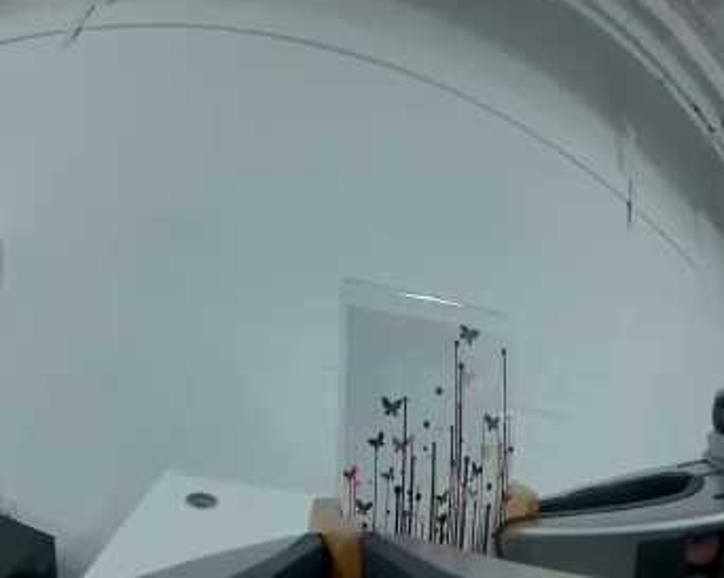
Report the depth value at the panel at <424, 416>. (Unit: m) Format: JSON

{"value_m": 0.111}

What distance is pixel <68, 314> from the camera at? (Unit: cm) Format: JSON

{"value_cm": 74.2}

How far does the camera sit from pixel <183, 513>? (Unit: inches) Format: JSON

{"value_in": 17.3}

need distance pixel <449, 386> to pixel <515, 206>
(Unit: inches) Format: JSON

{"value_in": 47.6}

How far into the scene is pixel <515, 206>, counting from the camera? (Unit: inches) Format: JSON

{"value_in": 45.3}

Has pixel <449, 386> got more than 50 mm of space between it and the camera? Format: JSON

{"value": true}

